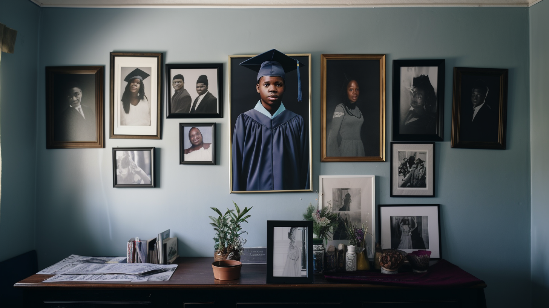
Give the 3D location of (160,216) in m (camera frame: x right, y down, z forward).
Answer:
(-0.89, 0.49, 2.48)

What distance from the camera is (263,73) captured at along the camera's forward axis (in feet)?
7.98

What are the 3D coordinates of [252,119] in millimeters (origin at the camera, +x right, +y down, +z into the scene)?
(-173, -267, 2467)

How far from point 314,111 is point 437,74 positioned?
3.28ft

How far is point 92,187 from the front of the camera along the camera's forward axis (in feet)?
8.18

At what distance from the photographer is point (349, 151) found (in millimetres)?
2459

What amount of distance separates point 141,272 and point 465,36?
294 centimetres

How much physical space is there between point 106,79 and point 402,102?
2.34 m

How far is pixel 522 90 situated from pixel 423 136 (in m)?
0.88

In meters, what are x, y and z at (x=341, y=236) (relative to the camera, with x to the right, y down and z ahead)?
(0.52, 0.64, 2.43)

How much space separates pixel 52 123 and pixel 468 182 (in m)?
3.30

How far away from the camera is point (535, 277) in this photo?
241cm

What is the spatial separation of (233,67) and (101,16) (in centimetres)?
113

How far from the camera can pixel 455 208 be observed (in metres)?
2.48

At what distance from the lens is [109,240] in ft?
8.14

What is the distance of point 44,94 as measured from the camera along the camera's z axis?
249cm

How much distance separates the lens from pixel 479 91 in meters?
2.47

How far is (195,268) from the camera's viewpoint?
2.21 m
